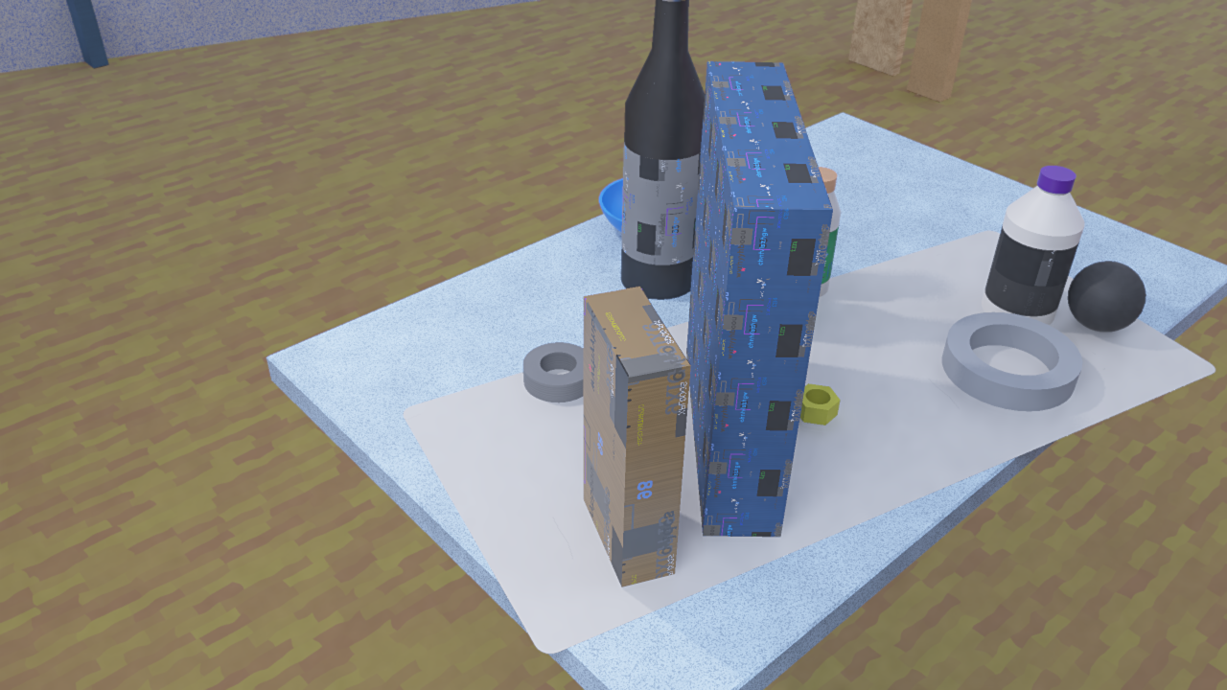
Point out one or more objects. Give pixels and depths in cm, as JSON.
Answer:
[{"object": "nut", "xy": [819, 404], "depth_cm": 86.9}, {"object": "ball", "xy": [1106, 296], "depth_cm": 94.8}]

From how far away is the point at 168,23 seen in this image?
12.188 feet

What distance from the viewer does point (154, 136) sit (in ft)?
10.474

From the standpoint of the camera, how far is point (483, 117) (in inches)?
131.67

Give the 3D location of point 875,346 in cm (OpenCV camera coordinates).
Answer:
(24.2, 0.1, 96.6)

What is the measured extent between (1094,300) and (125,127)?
3.068 meters

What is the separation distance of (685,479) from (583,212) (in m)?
2.096

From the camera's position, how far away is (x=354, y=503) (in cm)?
195.1

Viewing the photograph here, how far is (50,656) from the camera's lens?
5.465 feet

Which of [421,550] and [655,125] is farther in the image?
[421,550]

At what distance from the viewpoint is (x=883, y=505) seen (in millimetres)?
800

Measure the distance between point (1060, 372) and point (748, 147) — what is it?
40.3cm

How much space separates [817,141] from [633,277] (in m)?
0.425

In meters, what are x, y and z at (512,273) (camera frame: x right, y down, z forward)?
(-0.102, -0.072, 1.056)

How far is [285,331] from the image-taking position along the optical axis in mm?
2389

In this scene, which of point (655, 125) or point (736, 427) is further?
point (655, 125)

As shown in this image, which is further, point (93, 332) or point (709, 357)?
point (93, 332)

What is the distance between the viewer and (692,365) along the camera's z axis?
88.2 cm
